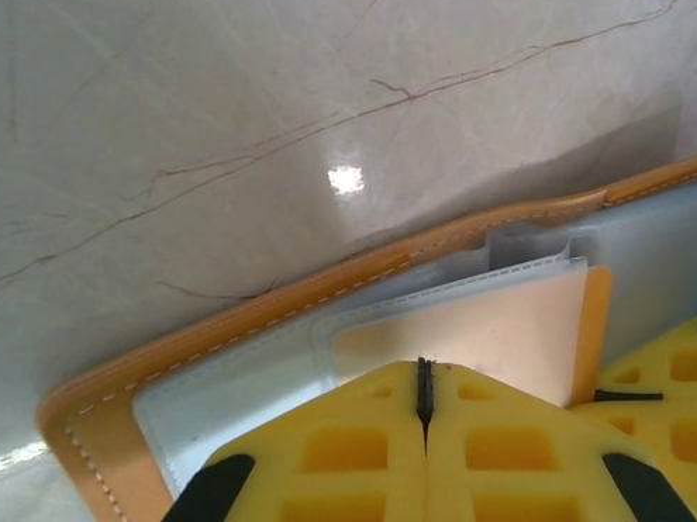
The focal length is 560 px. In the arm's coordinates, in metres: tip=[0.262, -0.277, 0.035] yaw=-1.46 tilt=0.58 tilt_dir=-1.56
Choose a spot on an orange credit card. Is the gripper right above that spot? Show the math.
Orange credit card: pixel (473, 322)
Where the gripper would land: (405, 368)
Offset right in the picture ≈ 0.012 m
Offset up in the picture ≈ 0.007 m
Picture right, in the arm's axes = (cos(yaw), sin(yaw)) = (cos(-1.46), sin(-1.46)) = (0.111, -0.994)
Picture up, in the arm's axes = (-sin(yaw), cos(yaw)) = (0.994, 0.111)
Move = offset right × picture right + offset up × picture up = 0.012 × (0.111, -0.994) + 0.007 × (0.994, 0.111) = (0.008, -0.011) m
Goal = tip + move = (0.262, -0.277) + (0.008, -0.011) = (0.270, -0.288) m
Length of the move = √(0.008² + (-0.011)²) = 0.014 m
Lined up (within 0.02 m)? 0.014 < 0.02, so yes
